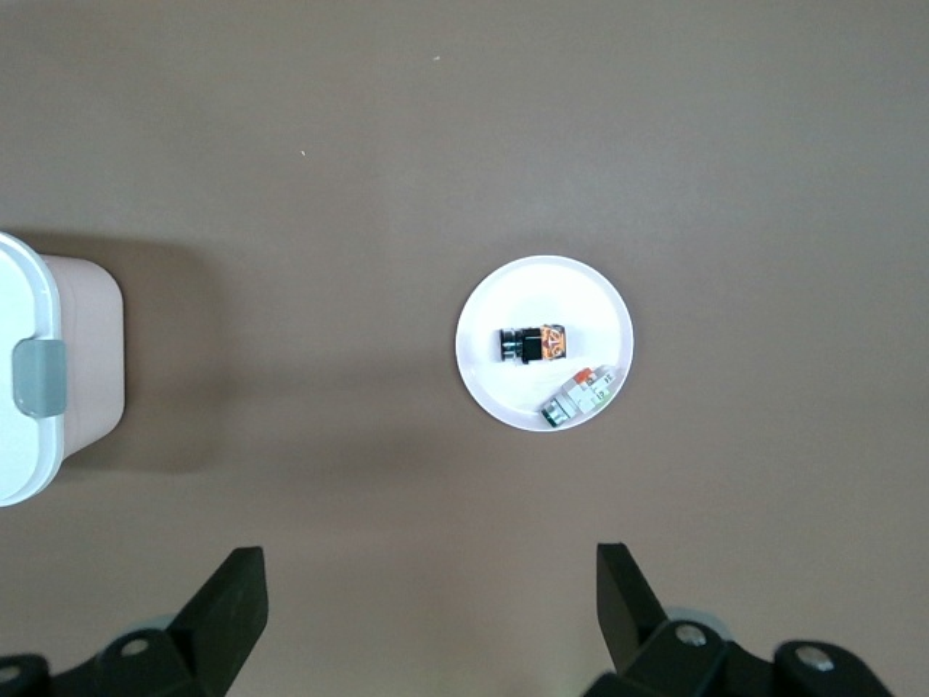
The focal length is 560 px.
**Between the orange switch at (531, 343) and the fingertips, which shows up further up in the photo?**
the orange switch at (531, 343)

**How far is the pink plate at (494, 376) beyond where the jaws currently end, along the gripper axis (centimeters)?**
44.1

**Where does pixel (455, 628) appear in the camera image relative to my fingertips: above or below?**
below

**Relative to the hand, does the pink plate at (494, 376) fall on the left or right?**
right

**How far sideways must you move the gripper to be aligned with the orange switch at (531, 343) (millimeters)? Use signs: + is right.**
80

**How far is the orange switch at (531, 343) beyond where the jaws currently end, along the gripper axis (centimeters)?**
41.4

